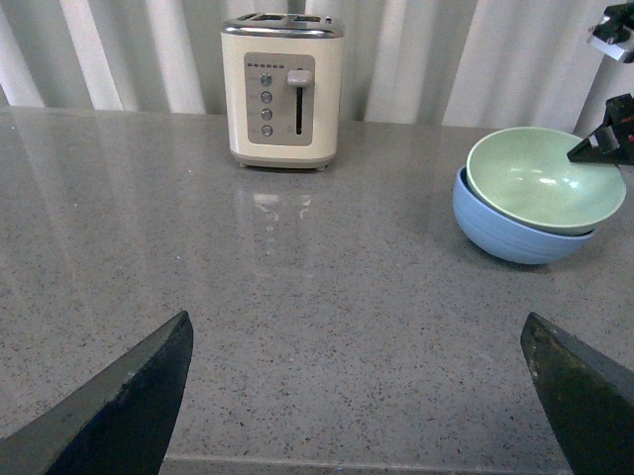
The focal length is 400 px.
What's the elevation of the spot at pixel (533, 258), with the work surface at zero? Around 1 in.
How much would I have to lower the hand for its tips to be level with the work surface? Around 6 in.
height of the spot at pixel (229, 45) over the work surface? Around 6 in.
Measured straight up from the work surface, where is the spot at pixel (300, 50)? Around 6 in.
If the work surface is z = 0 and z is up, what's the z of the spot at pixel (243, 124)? Around 3 in.
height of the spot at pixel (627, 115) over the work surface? Around 6 in.
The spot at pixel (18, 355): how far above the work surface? Around 0 in.
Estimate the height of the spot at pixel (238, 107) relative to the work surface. Around 4 in.
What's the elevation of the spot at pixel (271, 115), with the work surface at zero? Around 3 in.
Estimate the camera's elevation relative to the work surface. Around 9 in.
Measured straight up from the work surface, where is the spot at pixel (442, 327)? Around 0 in.
